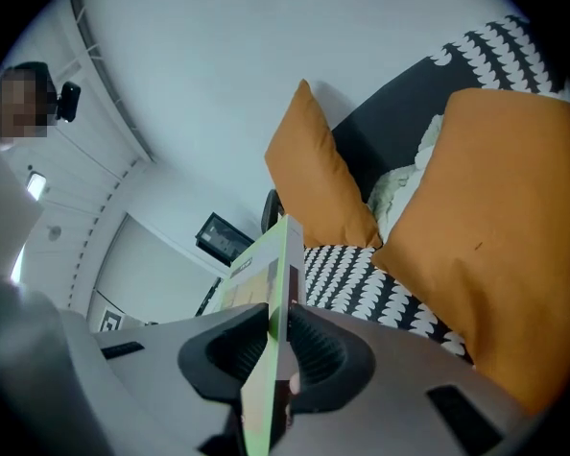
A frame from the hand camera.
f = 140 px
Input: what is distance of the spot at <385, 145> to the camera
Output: approximately 0.345 m
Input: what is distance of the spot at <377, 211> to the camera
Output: approximately 0.382 m
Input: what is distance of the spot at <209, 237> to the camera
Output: approximately 1.710 m
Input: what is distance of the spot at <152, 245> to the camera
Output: approximately 2.148 m
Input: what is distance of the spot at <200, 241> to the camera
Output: approximately 1.693 m
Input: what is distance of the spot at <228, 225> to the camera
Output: approximately 1.775 m
